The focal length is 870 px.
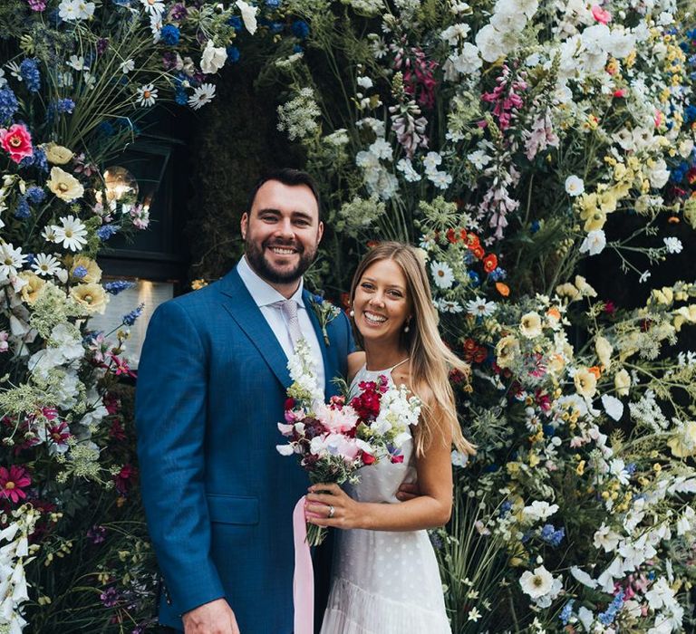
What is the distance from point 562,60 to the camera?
12.8 feet

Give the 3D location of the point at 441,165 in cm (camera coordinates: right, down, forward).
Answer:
(43, -70, 402)

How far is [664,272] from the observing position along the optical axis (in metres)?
5.39

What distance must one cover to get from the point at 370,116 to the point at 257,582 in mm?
2396

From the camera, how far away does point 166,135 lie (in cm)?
373

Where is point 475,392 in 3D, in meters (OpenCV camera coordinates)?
(0.58, 0.34, 3.96)

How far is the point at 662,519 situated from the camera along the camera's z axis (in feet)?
13.3

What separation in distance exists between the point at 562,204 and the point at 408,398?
1.84 meters

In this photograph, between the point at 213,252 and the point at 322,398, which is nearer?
the point at 322,398

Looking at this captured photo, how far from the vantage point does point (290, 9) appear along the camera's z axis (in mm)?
3607

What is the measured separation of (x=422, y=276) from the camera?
2.76 m

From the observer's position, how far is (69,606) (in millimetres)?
2938

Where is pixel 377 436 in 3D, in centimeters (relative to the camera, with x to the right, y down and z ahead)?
(8, 31, 225)

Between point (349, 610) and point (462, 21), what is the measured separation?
8.66 feet

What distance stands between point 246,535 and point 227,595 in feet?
0.59

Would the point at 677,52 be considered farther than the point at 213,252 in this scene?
Yes

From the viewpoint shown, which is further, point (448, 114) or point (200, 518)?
point (448, 114)

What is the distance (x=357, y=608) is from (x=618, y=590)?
181 cm

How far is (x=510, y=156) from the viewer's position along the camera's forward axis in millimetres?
3908

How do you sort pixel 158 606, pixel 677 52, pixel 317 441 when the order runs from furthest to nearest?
pixel 677 52
pixel 158 606
pixel 317 441

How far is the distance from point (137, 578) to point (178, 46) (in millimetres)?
1898

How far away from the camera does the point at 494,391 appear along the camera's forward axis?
391 cm

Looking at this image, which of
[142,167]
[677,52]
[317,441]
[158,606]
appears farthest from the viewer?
[677,52]
